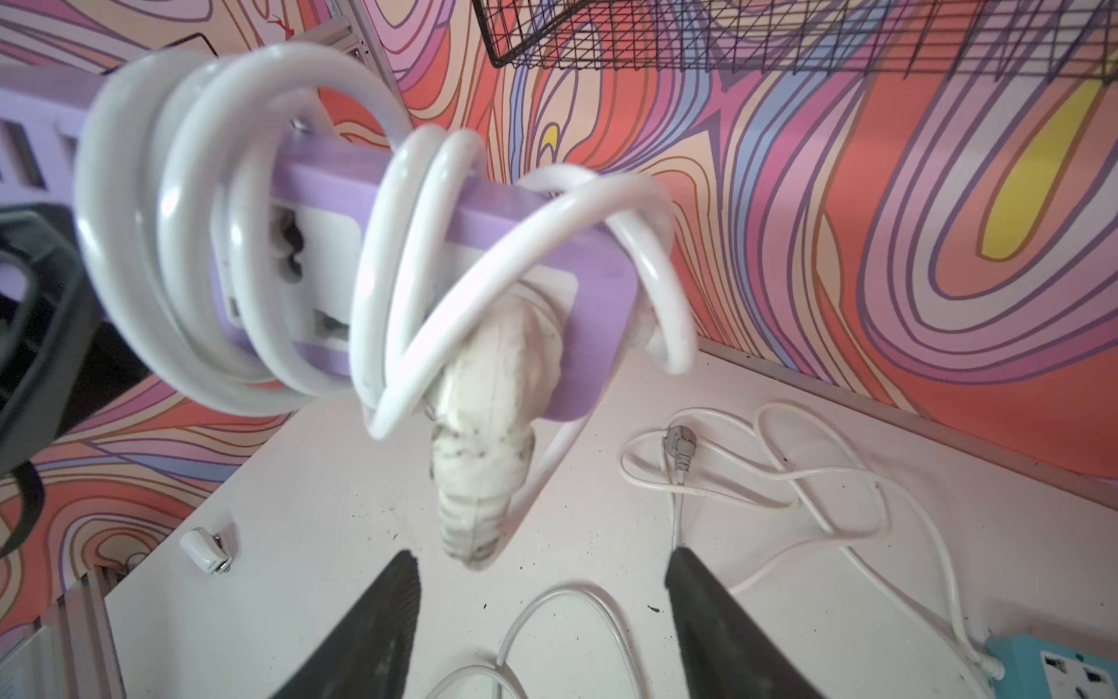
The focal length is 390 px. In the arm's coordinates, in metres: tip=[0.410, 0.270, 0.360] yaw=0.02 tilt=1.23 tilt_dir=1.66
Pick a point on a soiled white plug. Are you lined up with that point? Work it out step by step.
Soiled white plug: at (484, 460)
Going straight down, the gripper lands at: (616, 697)
Offset right in the image ~ -0.005 m
Offset up in the image ~ 0.009 m
Image right, in the arm's axes = (cos(yaw), sin(yaw)) = (cos(0.02), sin(0.02)) = (1.000, 0.020)
Image up, in the arm's axes = (-sin(yaw), cos(yaw)) = (-0.020, 1.000)
Move = offset right * image right + offset up * image up = -0.005 * (1.000, 0.020) + 0.009 * (-0.020, 1.000) = (-0.005, 0.009) m
New position = tip + move = (0.410, 0.270) + (-0.005, 0.009) = (0.405, 0.279) m
Length of the move = sqrt((-0.005)**2 + 0.009**2) = 0.010 m
Lined up (within 0.02 m)? 0.010 < 0.02, so yes
